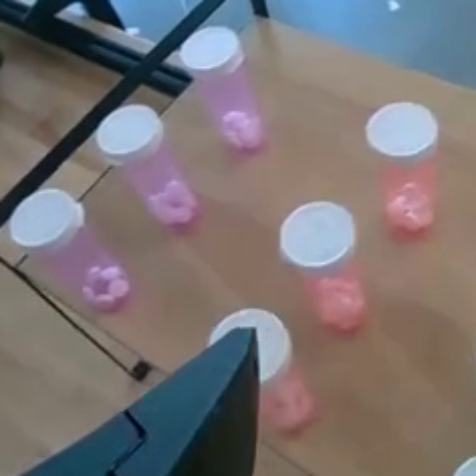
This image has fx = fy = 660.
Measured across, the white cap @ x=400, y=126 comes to 2.6 centimetres.
